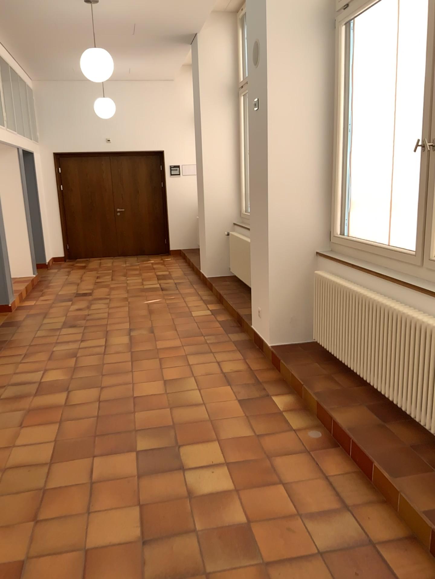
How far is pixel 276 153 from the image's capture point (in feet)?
13.2

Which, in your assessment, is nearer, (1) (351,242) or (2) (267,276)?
(1) (351,242)

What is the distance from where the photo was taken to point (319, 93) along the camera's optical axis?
3932 millimetres

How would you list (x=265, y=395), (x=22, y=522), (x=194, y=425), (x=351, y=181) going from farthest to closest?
(x=351, y=181), (x=265, y=395), (x=194, y=425), (x=22, y=522)

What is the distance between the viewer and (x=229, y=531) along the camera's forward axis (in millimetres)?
2203

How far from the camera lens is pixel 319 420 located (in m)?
3.14

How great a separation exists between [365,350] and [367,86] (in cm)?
222

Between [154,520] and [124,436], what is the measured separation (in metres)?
0.82

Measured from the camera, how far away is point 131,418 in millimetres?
3279

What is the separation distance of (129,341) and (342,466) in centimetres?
272

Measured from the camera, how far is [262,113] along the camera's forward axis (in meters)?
4.06

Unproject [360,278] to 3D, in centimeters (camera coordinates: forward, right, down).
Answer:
(347, 103, -4)

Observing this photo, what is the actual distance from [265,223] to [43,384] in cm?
229

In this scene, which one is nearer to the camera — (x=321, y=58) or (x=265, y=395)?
(x=265, y=395)

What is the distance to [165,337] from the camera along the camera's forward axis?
497cm

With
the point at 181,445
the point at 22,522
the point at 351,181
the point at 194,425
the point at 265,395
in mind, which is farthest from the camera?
the point at 351,181

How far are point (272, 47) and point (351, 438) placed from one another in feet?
9.83

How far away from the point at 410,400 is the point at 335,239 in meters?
1.69

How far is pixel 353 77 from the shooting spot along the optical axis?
396cm

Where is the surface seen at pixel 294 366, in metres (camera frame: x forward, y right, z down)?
(3.91, 0.63, 0.67)

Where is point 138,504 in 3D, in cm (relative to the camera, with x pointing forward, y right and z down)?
(241, -39, 111)

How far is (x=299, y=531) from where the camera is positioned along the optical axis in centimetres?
219

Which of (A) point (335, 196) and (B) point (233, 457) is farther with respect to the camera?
(A) point (335, 196)
